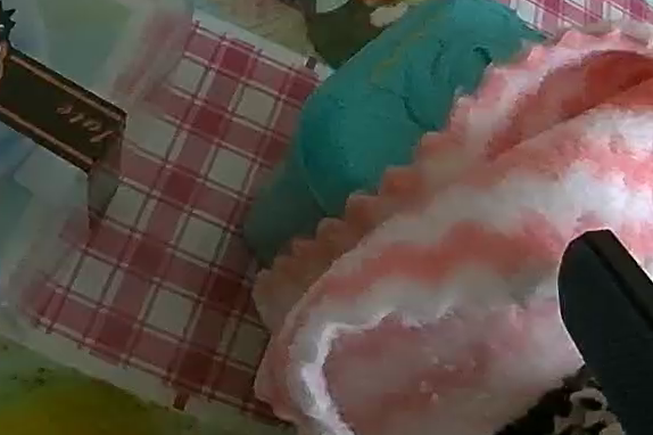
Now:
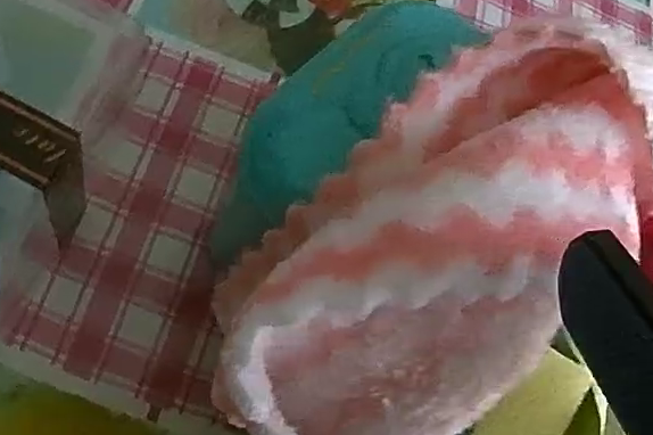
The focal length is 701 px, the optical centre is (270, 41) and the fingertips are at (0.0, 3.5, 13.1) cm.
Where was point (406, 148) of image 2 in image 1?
[471, 144]
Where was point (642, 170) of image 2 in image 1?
out of view
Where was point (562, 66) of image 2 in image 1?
[615, 68]
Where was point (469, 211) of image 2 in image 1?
[537, 213]
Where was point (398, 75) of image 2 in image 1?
[457, 69]
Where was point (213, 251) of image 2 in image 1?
[248, 237]
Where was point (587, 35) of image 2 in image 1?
[651, 41]
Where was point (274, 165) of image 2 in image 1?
[331, 154]
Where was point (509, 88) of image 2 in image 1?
[566, 86]
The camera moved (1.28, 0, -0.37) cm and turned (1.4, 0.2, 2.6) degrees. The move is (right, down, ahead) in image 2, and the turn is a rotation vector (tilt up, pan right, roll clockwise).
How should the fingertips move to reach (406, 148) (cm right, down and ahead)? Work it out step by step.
In image 1: (471, 144)
Lens distortion: small
Without the rotation = (471, 144) rotated by (-1.4, -0.2, -2.6) degrees = (474, 152)
Shift in x = 474 - 406 = 68 px
Pixels from centre = 474 - 270 = 204 px
Depth = (focal length * move right - pixels from centre * move ahead) / shift = (701 * 1.28 - 204 * (-0.37)) / 68 = (897.28 - (-75.48)) / 68 = 972.76 / 68 = 14.3 cm
Right of the camera = (x - centre x) * depth / focal length = (406 - 270) * 14.3 / 701 = 2.8 cm
Down from the camera = (y - centre y) * depth / focal length = (148 - 41) * 14.3 / 701 = 2.2 cm
Offset = (right, down, depth) - fingertips = (2.8, 2.2, 14.3) - (0.0, 3.5, 13.1) = (2.8, -1.3, 1.2) cm
Between the fingers? maybe
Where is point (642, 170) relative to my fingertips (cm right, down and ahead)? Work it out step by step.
In image 1: out of view, so can't triangulate
Estimated depth: about 14.4 cm
Right of the camera: about 8.6 cm
Down from the camera: about 3.0 cm
Offset = (right, down, depth) - fingertips = (8.6, 3.0, 14.4) - (0.0, 3.5, 13.1) = (8.6, -0.5, 1.3) cm
Between the fingers? no
